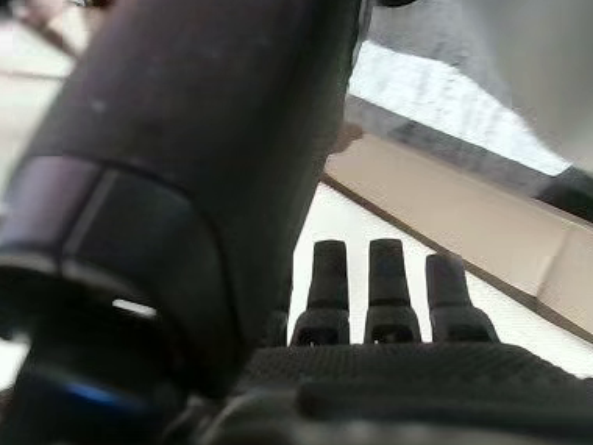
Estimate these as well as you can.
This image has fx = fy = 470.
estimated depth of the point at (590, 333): 13.1 in
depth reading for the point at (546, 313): 13.7 in
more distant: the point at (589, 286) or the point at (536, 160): the point at (536, 160)
